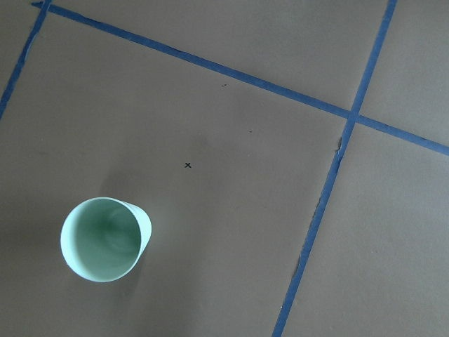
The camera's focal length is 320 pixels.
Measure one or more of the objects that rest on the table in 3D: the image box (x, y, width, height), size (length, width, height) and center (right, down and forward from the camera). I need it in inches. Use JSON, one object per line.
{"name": "light green cup", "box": [60, 197, 92, 85], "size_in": [2.9, 2.9, 3.2], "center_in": [-4.5, 2.7, 13.3]}

